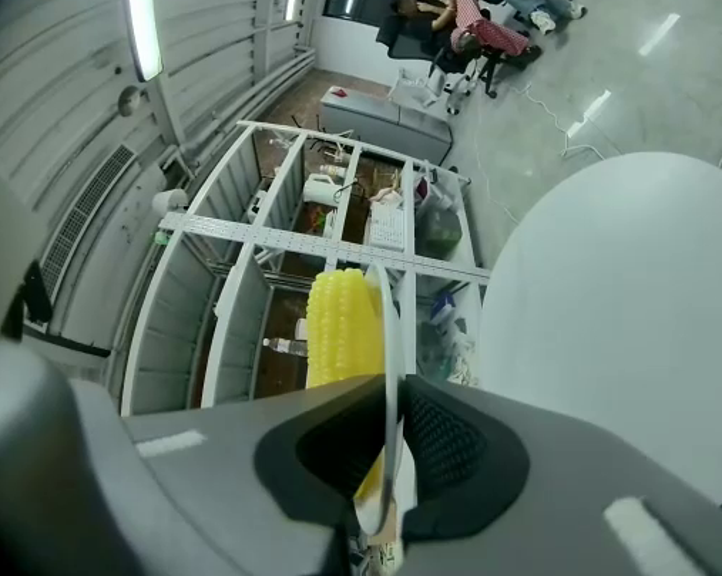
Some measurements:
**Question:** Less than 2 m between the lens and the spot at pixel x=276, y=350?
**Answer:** yes

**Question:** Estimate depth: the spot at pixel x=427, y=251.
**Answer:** 1.47 m

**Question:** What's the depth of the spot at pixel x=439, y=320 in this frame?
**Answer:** 1.40 m

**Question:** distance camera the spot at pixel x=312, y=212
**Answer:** 1.47 m

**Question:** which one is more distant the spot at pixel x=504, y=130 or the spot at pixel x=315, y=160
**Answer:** the spot at pixel x=315, y=160

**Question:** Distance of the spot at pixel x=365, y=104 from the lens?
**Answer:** 1.85 m

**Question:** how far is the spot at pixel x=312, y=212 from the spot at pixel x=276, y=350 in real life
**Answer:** 0.96 m

